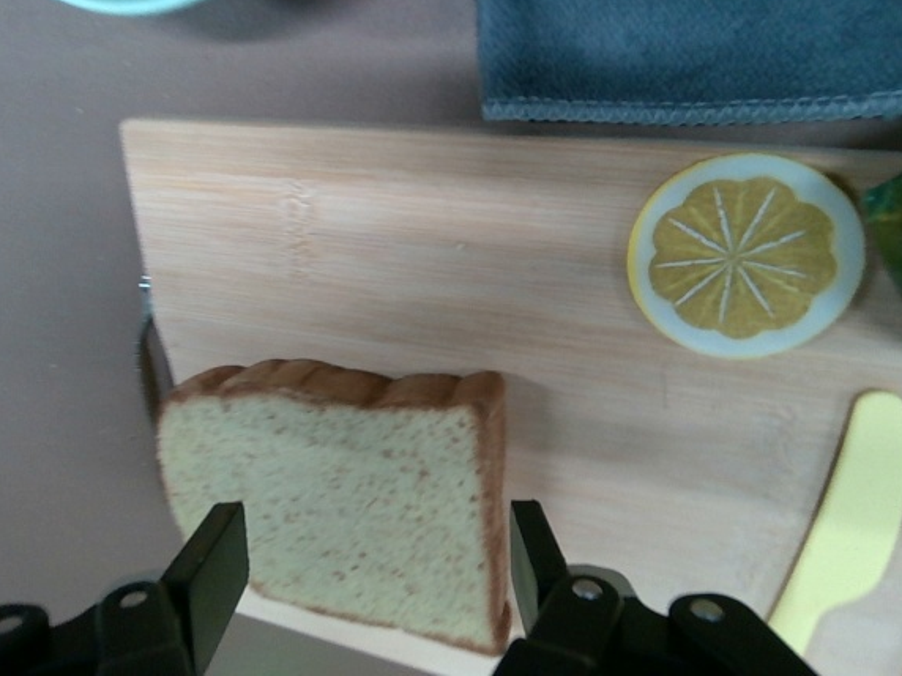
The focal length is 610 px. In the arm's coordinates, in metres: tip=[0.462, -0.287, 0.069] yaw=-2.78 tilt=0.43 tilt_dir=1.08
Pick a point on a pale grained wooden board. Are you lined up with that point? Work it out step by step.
Pale grained wooden board: pixel (395, 251)
Where the gripper would land: (428, 428)
Gap right in the image: about -0.016 m
Gap up in the image: about 0.055 m
Image right, in the arm's axes = (cos(yaw), sin(yaw)) = (cos(-2.78), sin(-2.78)) = (-0.935, -0.354)
Image up, in the arm's axes = (-sin(yaw), cos(yaw)) = (0.354, -0.935)
Move = gap right * image right + gap up * image up = -0.016 * (-0.935, -0.354) + 0.055 * (0.354, -0.935) = (0.034, -0.046) m
Goal = tip + move = (0.462, -0.287) + (0.034, -0.046) = (0.496, -0.333) m
Length of the move = sqrt(0.034^2 + (-0.046)^2) = 0.057 m
Lined up (within 0.02 m)? 0.057 >= 0.02, so no
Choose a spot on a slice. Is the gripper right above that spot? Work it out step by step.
Slice: pixel (363, 475)
Where the gripper would land: (428, 428)
Gap right in the image: about -0.026 m
Gap up in the image: about -0.026 m
Image right, in the arm's axes = (cos(yaw), sin(yaw)) = (cos(-2.78), sin(-2.78)) = (-0.935, -0.354)
Image up, in the arm's axes = (-sin(yaw), cos(yaw)) = (0.354, -0.935)
Move = gap right * image right + gap up * image up = -0.026 * (-0.935, -0.354) + (-0.026) * (0.354, -0.935) = (0.015, 0.034) m
Goal = tip + move = (0.462, -0.287) + (0.015, 0.034) = (0.477, -0.253) m
Length of the move = sqrt(0.015^2 + 0.034^2) = 0.037 m
Lined up (within 0.02 m)? 0.037 >= 0.02, so no
